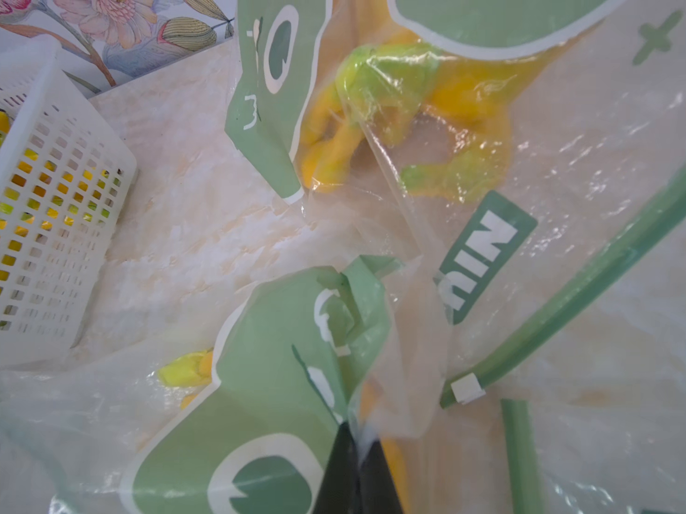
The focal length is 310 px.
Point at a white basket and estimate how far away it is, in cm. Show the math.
Position in the image: (8, 293)
Edges: (29, 361), (33, 38)
Apparent span = √((33 − 29)² + (361 − 38)²) = 323 px
Actual span ≈ 24.1 cm
Distance = focal length × actual span / apparent span = 310 × 24.1 / 323 = 23.1 cm
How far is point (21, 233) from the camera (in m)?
0.230
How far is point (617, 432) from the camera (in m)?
0.148
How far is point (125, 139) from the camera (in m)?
0.357
